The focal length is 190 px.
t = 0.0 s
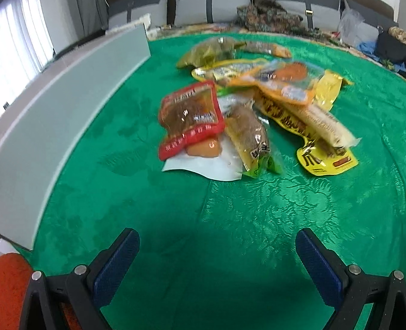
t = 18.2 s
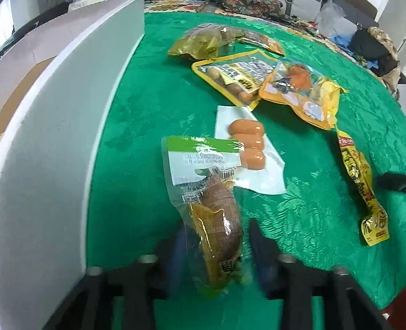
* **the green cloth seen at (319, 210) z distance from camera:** 15.3 cm
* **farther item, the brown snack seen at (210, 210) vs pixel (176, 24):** pixel (176, 24)
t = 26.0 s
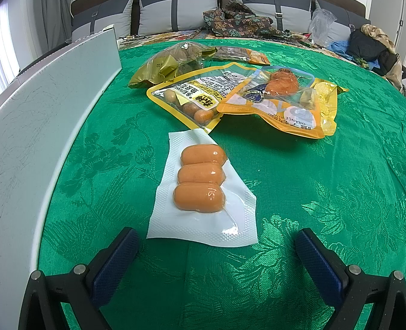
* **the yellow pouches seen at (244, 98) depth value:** 16.2 cm
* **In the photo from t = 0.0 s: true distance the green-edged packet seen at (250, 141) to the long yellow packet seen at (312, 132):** 6.6 cm
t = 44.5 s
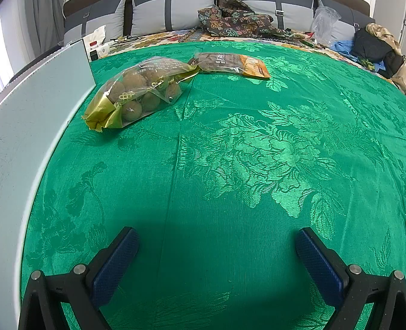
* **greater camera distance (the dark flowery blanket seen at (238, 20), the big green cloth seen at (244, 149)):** the dark flowery blanket
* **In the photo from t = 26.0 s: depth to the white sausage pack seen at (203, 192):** 11.5 cm
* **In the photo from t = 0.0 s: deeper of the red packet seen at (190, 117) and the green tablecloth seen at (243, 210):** the red packet
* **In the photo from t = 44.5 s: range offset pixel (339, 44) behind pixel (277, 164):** 63.3 cm
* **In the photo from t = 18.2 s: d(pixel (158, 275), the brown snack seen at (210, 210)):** 5.4 cm
